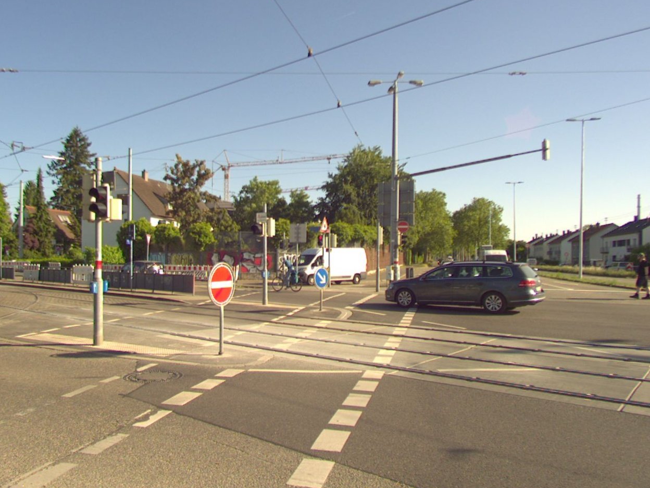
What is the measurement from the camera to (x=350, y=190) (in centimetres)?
5796

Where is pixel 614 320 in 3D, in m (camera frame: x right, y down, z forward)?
(7.18, 1.88, 14.03)

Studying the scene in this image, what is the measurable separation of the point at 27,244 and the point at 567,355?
76.8 m

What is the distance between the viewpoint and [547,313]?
15.7 m

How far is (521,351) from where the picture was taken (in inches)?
358

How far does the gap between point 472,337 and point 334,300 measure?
10032 mm

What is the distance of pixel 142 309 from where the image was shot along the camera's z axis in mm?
16457

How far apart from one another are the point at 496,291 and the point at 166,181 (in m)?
34.4

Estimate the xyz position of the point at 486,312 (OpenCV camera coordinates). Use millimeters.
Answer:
(4699, 1972, 16026)

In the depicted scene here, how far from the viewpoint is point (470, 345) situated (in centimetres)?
974

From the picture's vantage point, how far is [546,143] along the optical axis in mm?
25147

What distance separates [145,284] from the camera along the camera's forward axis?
22.8 m

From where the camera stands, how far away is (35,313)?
14.5 m

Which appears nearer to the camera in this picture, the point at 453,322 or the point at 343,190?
the point at 453,322

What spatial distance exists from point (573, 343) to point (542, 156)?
16.9 m

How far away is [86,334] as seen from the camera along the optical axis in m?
9.96

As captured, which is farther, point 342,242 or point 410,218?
point 342,242

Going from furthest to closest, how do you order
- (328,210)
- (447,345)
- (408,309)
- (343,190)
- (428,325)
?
(328,210) > (343,190) > (408,309) > (428,325) > (447,345)

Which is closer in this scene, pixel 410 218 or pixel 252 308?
pixel 252 308

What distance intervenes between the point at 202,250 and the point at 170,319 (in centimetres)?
2560

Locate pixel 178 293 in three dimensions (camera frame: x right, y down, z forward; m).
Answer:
(-6.22, 2.02, 21.38)

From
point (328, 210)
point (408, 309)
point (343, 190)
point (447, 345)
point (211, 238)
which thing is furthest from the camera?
point (328, 210)

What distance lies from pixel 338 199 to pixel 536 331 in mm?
50311
